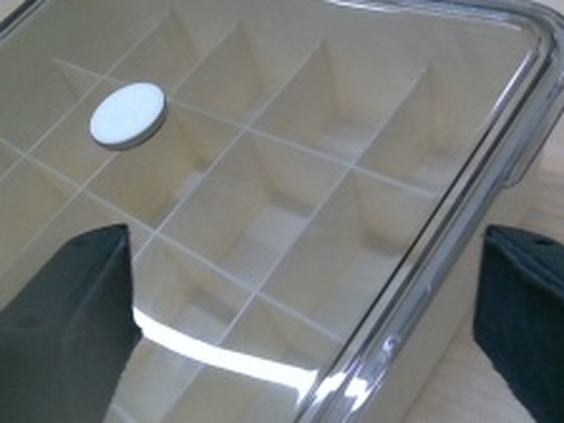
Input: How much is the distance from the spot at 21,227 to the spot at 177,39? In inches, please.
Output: About 5.7 inches.
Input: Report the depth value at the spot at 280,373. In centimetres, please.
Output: About 22.6 centimetres.
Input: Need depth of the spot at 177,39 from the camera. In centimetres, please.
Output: About 33.5 centimetres.
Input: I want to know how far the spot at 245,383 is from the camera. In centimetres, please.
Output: About 21.2 centimetres.
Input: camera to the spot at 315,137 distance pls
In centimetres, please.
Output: About 29.3 centimetres.
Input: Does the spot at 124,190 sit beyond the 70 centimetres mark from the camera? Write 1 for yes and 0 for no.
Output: 0
